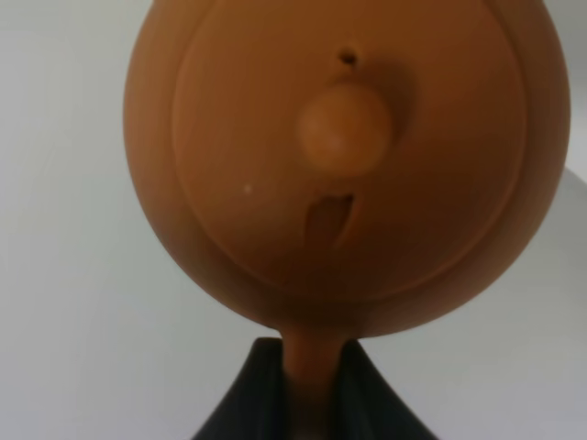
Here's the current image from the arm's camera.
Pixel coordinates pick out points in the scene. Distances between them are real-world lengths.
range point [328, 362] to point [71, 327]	0.22 meters
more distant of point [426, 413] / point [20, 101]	Point [426, 413]
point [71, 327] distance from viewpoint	0.28 meters
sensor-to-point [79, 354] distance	0.29 meters
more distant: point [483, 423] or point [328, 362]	Point [483, 423]
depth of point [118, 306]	0.28 meters
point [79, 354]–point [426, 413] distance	0.19 meters
